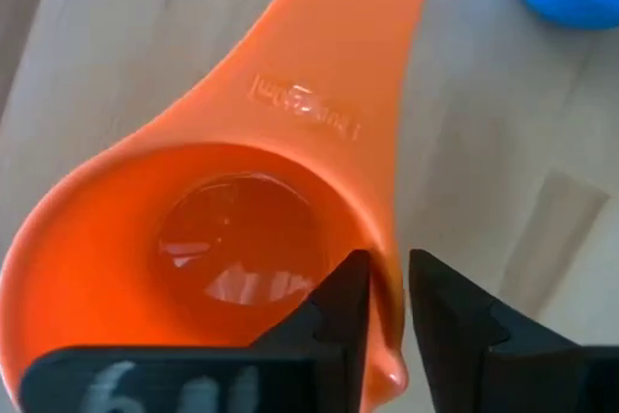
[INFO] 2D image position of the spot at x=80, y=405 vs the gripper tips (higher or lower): Lower.
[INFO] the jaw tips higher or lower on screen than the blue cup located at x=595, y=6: Lower.
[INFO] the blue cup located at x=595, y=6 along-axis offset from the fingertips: 3.3 centimetres.
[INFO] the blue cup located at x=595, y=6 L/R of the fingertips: Right.
